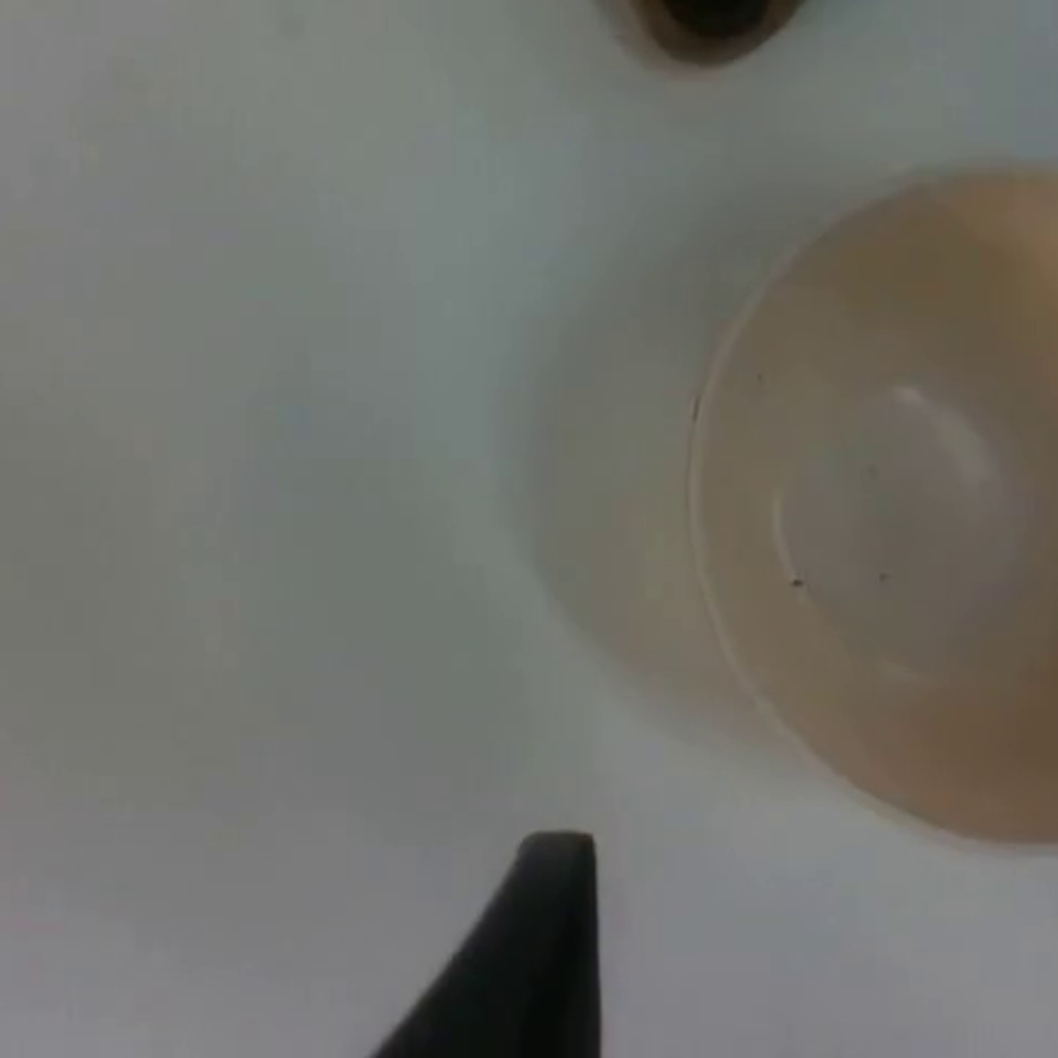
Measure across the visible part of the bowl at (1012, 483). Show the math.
True size ≈ 13.9 cm
Opposite edges: (1011, 170), (1011, 840)
Size in the image = 840 - 170 = 670 px
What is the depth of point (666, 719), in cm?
32.9
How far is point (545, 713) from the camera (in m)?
0.324
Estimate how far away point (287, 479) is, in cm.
31.6
